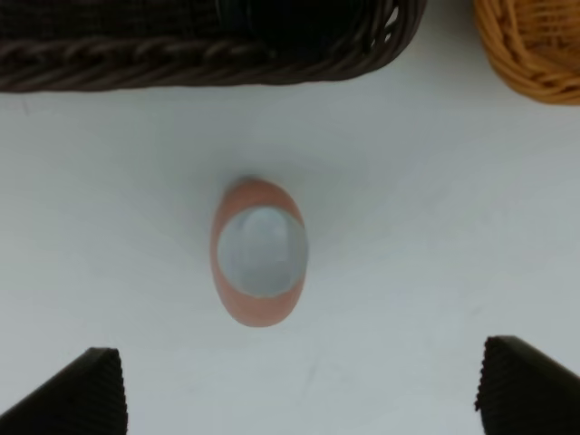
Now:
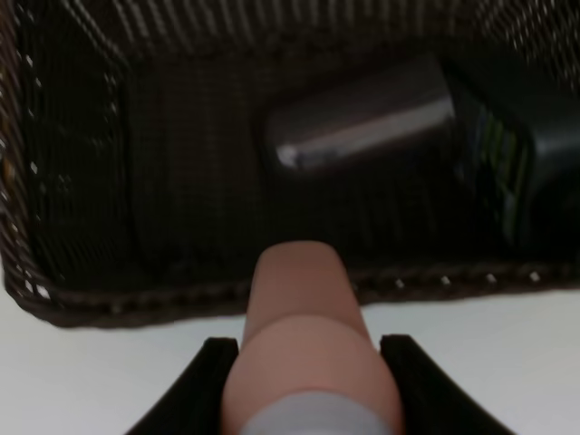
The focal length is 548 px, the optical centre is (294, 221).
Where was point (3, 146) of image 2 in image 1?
out of view
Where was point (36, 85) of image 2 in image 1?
out of view
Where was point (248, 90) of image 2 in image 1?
out of view
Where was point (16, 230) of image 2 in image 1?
out of view
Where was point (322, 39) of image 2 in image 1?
out of view
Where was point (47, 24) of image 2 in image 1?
out of view
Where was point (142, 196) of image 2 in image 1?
out of view
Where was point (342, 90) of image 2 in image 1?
out of view
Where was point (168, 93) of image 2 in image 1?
out of view
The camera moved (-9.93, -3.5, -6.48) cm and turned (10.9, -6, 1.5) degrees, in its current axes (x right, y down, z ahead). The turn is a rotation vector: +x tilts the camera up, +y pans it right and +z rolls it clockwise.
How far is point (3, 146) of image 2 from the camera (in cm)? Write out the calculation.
Match in image 1: out of view, so can't triangulate
Depth ≈ 25.0 cm
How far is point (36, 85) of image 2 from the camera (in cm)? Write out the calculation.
Match in image 1: out of view, so can't triangulate
Depth ≈ 27.1 cm
